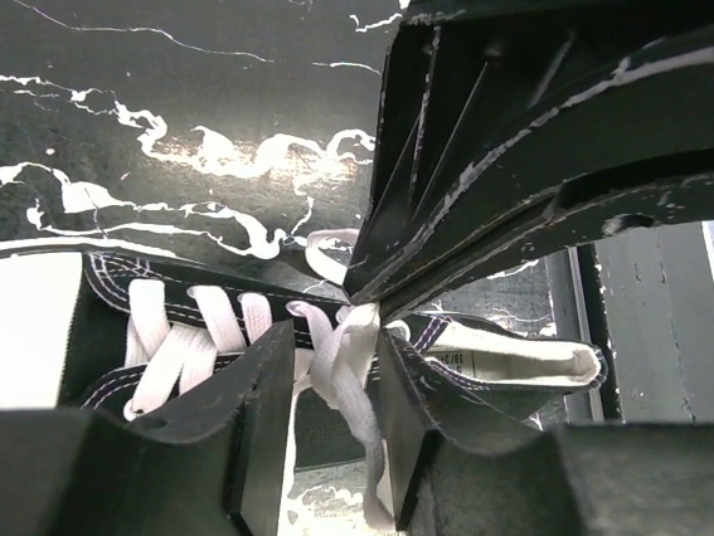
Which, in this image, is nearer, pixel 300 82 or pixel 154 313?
pixel 154 313

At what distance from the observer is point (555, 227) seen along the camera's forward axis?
0.10 metres

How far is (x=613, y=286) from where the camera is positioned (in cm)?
32.6

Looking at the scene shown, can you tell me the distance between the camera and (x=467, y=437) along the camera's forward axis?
70mm

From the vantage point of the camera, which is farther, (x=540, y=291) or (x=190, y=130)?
(x=540, y=291)

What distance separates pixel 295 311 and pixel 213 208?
0.283 feet

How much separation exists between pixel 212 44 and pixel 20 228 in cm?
12.3

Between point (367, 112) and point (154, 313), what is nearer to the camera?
point (154, 313)

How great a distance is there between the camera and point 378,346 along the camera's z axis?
13.7cm

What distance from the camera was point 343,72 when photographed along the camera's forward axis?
27.0 centimetres

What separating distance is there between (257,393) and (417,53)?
0.299 feet

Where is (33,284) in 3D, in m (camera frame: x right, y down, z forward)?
(-0.100, 0.005, 0.147)

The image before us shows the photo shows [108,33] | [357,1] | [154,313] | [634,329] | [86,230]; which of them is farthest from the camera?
[634,329]

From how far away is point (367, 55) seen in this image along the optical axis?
0.917 ft

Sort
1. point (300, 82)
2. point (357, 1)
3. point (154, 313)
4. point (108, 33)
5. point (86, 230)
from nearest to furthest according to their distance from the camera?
point (154, 313)
point (86, 230)
point (108, 33)
point (300, 82)
point (357, 1)

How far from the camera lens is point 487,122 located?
10.3cm

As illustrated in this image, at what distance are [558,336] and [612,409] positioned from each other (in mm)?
61

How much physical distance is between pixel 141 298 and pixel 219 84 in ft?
0.43

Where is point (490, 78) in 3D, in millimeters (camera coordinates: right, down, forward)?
(28, -40, 105)

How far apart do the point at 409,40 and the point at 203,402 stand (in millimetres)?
98

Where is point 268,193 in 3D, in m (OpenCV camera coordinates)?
(-0.042, -0.036, 0.236)

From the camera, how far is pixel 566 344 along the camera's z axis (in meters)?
0.20

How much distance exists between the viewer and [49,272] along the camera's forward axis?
15.0 centimetres
